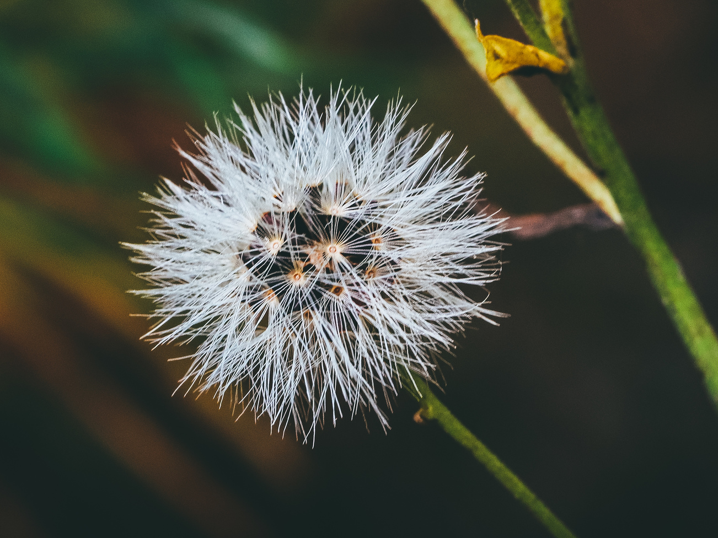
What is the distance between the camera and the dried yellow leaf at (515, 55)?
42 mm.
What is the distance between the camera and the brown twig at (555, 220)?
51 mm.
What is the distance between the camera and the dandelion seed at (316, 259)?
51 mm.
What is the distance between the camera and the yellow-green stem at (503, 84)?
51 mm.
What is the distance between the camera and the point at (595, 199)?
51 mm.
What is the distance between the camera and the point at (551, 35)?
47 mm.
